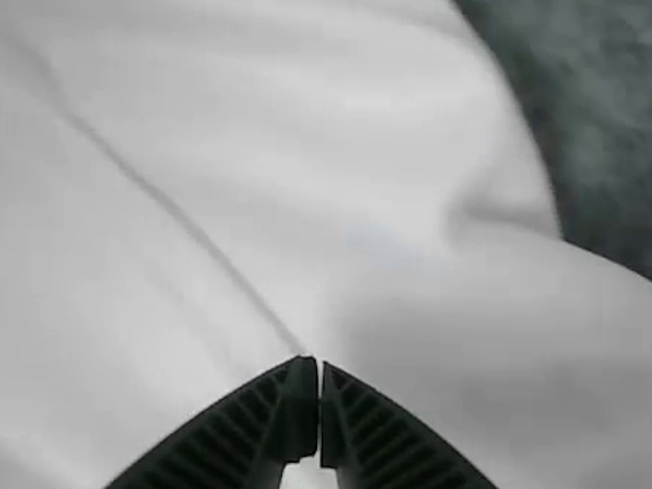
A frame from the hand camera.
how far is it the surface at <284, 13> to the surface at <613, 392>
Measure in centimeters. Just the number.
11.3
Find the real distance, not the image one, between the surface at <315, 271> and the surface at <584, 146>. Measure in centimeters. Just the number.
6.5
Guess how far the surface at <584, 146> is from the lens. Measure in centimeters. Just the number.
14.1
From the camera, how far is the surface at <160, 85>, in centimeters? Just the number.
14.2
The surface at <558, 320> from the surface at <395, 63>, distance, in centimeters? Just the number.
6.7
